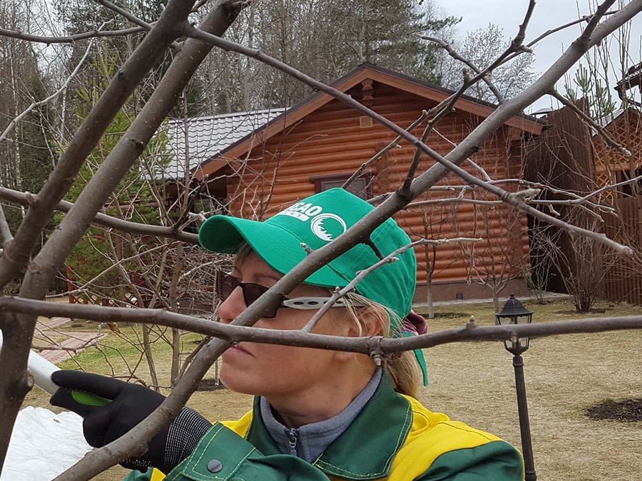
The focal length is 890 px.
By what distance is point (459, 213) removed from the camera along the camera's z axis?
17159mm

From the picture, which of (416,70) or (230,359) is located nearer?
(230,359)

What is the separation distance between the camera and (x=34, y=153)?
68.1 feet

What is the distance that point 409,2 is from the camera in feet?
97.8

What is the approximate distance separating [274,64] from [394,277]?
3.20 feet

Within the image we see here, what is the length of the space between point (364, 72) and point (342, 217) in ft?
46.8

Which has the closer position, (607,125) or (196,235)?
(196,235)

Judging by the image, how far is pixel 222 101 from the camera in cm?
3113

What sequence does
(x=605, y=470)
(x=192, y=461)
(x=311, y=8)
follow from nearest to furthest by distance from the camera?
(x=192, y=461), (x=605, y=470), (x=311, y=8)

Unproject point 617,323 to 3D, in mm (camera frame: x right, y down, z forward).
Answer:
(199, 56, 634)

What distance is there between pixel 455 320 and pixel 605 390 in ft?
18.2

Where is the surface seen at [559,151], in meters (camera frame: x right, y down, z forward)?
(4.89, -1.85, 19.24)

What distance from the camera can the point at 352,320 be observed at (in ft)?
6.23

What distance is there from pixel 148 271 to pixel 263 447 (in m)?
5.57

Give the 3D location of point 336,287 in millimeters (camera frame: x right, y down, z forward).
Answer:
(29, 90, 1714)

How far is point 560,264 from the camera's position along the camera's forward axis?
18918 mm

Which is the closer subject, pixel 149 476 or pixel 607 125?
pixel 149 476

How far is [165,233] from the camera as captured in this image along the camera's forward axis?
156cm

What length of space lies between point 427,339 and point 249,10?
21366 mm

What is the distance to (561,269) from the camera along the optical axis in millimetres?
19182

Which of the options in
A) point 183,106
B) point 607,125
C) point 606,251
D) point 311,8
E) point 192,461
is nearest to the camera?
point 192,461

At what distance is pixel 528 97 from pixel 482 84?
22.8 metres

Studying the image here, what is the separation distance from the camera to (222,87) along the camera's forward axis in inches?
1102
